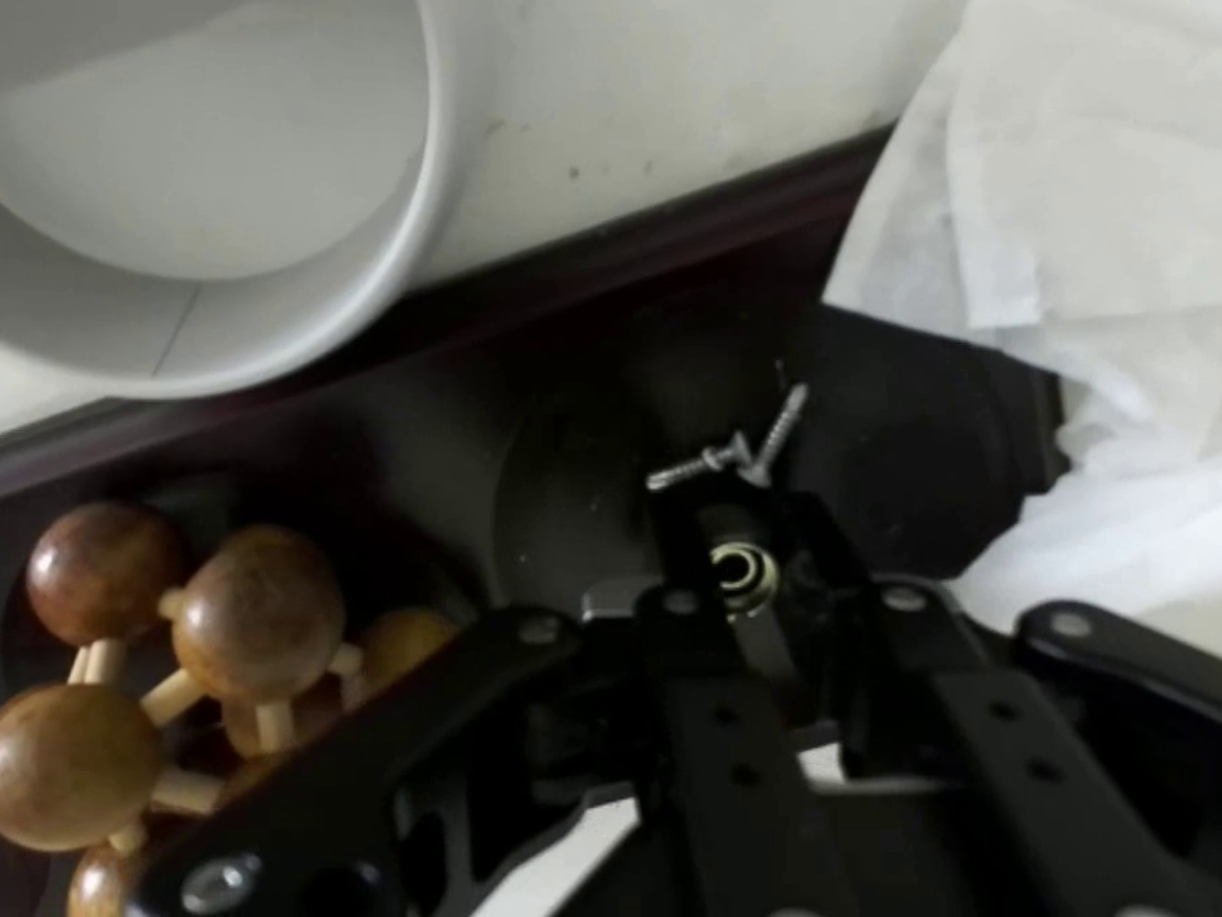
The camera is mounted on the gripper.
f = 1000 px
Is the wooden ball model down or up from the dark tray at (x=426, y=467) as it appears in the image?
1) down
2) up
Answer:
1) down
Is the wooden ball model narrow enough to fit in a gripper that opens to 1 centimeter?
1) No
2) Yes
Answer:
1) No
